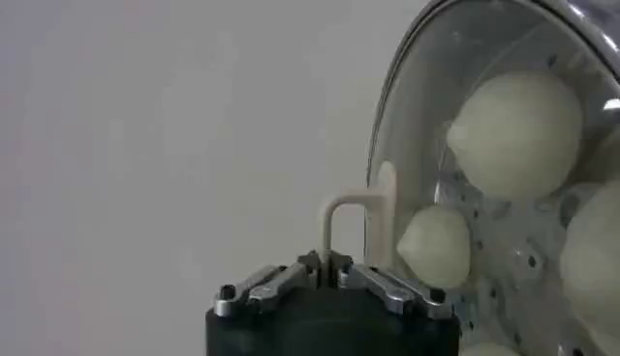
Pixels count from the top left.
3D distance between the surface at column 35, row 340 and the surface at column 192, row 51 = 20.2 inches
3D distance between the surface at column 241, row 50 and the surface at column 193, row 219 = 10.4 inches
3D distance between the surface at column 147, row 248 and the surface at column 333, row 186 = 12.0 inches
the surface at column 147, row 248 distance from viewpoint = 19.5 inches
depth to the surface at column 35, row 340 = 19.8 inches
